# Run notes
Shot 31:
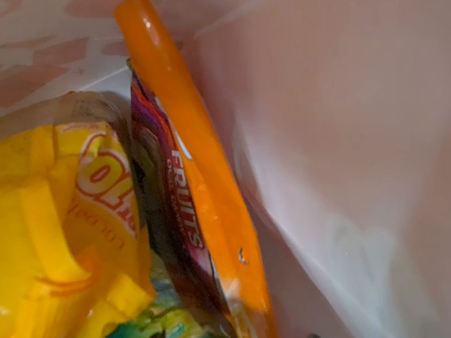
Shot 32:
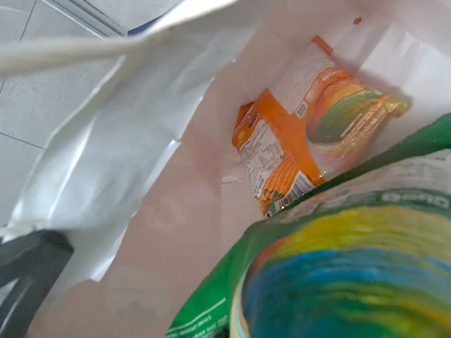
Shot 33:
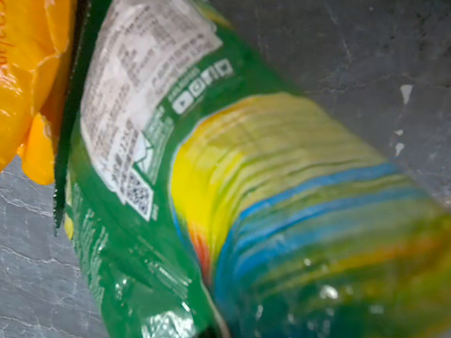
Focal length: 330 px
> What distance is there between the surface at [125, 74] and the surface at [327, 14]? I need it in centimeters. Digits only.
8.2
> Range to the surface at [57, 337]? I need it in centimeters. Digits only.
25.2
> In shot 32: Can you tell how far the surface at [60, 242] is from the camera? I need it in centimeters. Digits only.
11.2
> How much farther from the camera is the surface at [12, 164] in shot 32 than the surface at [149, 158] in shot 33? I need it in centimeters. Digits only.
51.3
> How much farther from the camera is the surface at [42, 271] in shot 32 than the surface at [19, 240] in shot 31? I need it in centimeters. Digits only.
4.0
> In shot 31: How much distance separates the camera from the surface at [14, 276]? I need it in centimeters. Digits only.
7.1
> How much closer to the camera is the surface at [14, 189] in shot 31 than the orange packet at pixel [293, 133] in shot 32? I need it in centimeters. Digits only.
14.9
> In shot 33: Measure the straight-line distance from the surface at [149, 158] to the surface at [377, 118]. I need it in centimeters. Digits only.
10.4
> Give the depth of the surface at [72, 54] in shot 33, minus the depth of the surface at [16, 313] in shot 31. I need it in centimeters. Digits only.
5.6
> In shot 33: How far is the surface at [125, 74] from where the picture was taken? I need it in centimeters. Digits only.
9.1
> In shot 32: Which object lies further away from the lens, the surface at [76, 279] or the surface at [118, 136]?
surface at [76, 279]
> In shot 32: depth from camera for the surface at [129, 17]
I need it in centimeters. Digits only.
70.9
